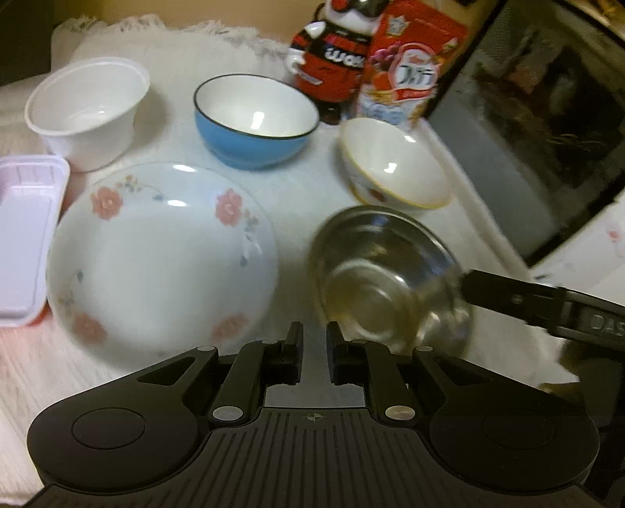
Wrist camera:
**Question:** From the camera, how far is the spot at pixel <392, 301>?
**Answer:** about 0.288 metres

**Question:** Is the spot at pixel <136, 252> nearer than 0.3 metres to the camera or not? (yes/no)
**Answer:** yes

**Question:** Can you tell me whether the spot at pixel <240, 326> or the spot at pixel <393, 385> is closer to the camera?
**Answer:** the spot at pixel <393, 385>

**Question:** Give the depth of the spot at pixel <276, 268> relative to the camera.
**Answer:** about 0.223 metres

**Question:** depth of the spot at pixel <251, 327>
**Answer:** about 0.194 metres

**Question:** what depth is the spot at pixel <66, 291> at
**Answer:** about 0.159 metres

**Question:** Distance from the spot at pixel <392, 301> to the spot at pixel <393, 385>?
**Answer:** about 0.224 metres

